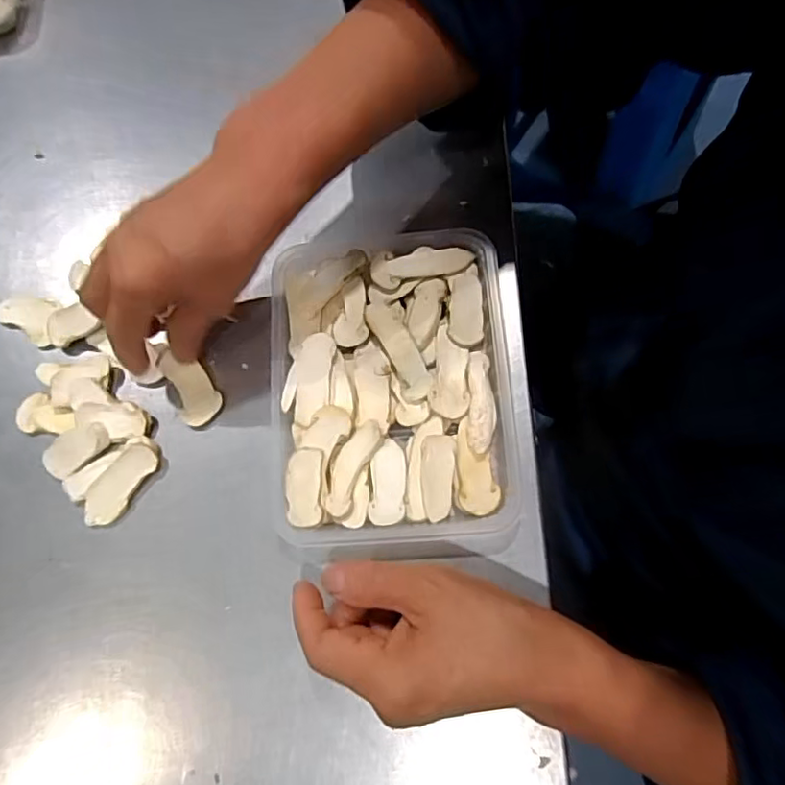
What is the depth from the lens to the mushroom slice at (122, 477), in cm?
35.1
